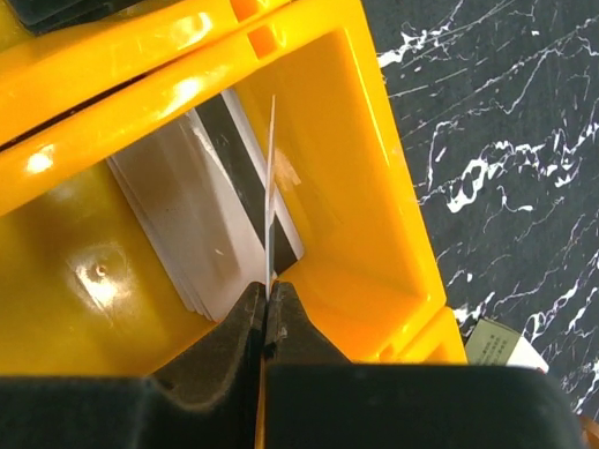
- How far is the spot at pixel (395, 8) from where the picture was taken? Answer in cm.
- roughly 24.8 cm
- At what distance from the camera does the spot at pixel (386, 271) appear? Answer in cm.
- roughly 18.7 cm
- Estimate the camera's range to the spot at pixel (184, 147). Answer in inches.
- roughly 7.6 in
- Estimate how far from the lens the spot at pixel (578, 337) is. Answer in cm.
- roughly 45.1 cm
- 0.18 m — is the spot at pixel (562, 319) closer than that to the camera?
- no
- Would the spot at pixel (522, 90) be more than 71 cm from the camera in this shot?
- no
